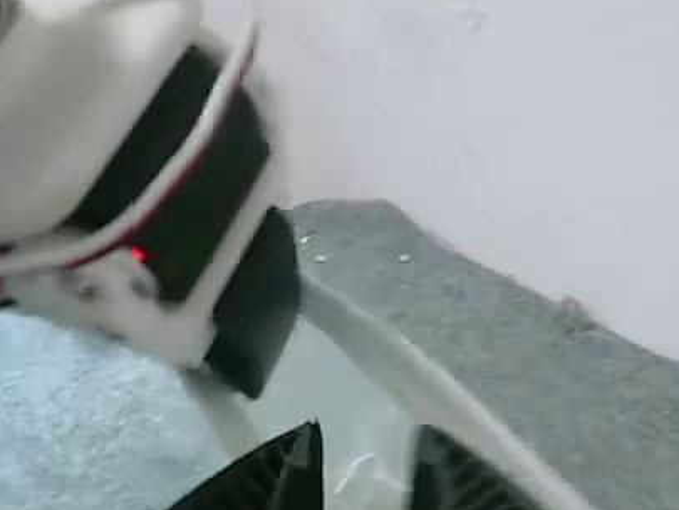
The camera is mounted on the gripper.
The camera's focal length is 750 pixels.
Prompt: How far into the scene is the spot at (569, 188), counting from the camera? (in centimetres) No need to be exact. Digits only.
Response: 50

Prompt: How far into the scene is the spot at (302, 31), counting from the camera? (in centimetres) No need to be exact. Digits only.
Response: 71

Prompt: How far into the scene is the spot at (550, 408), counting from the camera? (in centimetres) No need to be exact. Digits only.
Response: 38

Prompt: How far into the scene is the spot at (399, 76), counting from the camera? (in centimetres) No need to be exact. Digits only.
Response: 61

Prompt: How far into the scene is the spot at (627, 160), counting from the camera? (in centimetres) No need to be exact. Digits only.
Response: 46

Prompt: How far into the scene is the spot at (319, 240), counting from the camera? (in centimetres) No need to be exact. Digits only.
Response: 55

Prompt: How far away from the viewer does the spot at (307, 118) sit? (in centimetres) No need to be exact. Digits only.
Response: 73

